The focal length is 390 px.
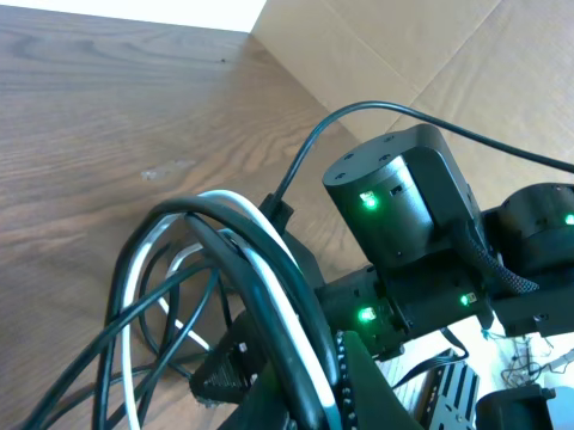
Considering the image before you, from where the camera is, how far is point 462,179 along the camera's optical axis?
0.20m

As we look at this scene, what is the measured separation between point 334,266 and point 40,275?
1.127ft

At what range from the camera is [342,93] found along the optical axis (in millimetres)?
873

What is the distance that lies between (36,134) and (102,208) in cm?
10.7

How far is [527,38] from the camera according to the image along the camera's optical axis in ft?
2.13

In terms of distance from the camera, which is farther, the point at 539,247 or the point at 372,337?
the point at 372,337

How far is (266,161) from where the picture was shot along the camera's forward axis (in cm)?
62.4

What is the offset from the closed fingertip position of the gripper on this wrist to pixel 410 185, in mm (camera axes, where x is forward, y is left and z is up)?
(96, -55, 49)

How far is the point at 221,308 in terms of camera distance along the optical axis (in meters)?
0.41

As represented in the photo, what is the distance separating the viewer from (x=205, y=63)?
721 millimetres

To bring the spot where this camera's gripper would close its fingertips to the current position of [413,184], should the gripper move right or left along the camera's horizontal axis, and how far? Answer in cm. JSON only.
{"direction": "right", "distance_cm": 5.6}

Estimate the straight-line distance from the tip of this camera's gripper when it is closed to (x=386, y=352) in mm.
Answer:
162

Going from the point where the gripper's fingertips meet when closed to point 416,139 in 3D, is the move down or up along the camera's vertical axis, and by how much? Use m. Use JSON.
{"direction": "up", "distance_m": 0.072}

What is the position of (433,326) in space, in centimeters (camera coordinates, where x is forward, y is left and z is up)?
(22.2, -8.7, -6.6)

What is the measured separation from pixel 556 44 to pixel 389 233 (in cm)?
67.3

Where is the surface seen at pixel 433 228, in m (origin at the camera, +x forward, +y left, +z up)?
(0.199, -0.077, -0.007)

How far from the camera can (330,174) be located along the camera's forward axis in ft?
0.72

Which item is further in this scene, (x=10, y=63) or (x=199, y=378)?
(x=10, y=63)

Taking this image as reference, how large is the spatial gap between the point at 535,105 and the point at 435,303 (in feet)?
2.12

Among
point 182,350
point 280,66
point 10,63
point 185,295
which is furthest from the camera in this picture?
point 280,66

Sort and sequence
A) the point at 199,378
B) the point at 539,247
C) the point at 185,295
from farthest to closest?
the point at 185,295 → the point at 199,378 → the point at 539,247

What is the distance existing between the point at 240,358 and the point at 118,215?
0.765 feet

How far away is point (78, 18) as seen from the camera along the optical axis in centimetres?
59.7

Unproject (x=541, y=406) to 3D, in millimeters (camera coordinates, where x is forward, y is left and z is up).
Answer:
(298, -209, -158)

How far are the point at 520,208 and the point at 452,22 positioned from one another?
0.64 meters

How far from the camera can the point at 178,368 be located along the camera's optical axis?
0.34 metres

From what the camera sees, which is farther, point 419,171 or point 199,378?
point 199,378
